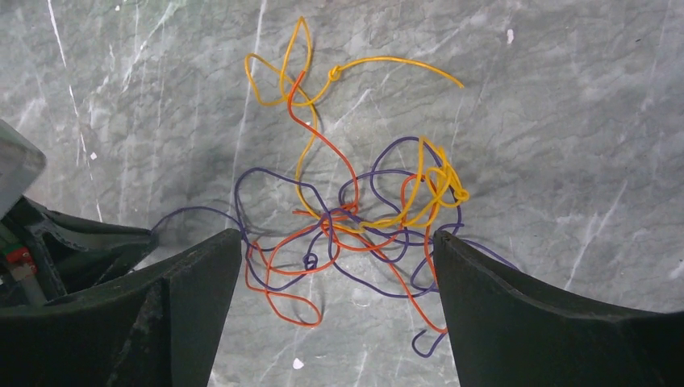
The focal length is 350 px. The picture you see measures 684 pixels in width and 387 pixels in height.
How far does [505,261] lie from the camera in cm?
20.9

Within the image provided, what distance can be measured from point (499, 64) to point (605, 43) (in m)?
0.051

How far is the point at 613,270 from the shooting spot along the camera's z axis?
0.194 metres

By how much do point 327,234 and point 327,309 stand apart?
0.057 m

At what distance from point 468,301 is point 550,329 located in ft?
0.142

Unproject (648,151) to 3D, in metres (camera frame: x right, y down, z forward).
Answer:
(0.156, -0.021, 0.180)

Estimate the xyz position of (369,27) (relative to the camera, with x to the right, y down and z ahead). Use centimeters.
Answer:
(1.3, -10.0, 21.2)

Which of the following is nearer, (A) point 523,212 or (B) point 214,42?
(A) point 523,212

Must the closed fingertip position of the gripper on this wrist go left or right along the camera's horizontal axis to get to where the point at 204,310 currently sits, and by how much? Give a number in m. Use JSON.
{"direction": "left", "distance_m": 0.040}

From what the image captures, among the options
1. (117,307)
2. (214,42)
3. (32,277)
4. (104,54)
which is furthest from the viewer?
(104,54)

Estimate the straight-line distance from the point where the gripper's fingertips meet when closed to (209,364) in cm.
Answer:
6.5

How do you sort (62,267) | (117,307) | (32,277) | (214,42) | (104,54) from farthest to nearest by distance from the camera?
1. (104,54)
2. (214,42)
3. (62,267)
4. (32,277)
5. (117,307)

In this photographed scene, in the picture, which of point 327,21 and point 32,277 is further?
point 327,21

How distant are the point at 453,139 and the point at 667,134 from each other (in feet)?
0.344

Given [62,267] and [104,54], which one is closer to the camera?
[62,267]

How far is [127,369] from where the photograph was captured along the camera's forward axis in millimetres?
73

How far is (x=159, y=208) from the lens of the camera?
28.5 centimetres

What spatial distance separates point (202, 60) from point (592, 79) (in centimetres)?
24.5

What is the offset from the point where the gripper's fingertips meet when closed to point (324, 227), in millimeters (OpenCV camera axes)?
(-11, 6, 93)

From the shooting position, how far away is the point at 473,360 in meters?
0.100

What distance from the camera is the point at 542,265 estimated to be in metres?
0.205

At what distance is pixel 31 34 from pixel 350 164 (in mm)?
302

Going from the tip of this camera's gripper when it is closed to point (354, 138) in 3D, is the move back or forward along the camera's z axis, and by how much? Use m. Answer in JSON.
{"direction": "forward", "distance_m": 0.077}

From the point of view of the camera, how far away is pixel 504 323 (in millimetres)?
79

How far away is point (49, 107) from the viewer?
0.304 m

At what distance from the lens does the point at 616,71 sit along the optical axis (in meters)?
0.179

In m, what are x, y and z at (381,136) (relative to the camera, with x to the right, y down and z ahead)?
(0.021, -0.035, 0.221)
